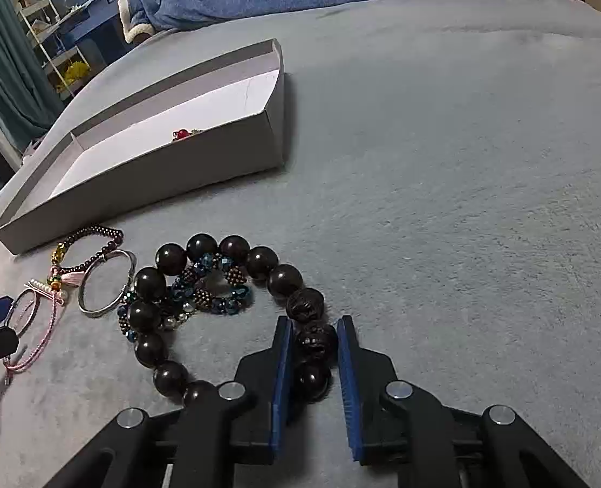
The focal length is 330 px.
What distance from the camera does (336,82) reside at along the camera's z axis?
0.880 feet

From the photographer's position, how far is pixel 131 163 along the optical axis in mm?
182

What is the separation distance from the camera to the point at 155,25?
842mm

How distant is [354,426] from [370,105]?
0.708 feet

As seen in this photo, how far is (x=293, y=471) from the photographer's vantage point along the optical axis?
0.280 feet

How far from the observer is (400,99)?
220 mm

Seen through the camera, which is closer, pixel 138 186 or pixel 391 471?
pixel 391 471

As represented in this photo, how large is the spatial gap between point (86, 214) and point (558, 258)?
0.935 ft

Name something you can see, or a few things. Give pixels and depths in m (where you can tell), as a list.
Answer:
- tangled blue beaded strand [207, 288]
- big grey bed cover [504, 153]: 0.153 m

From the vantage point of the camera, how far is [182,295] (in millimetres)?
140

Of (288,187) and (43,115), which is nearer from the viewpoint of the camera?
(288,187)

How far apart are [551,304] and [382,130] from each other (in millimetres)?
144

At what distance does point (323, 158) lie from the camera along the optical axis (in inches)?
7.54

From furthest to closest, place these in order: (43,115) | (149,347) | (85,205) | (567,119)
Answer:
1. (43,115)
2. (85,205)
3. (567,119)
4. (149,347)

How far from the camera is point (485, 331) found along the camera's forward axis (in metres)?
0.099

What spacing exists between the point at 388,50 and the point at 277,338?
0.329 m

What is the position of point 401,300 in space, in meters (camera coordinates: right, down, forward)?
(0.037, 0.021, 0.117)

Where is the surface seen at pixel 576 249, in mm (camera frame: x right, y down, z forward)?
(116, 2, 104)
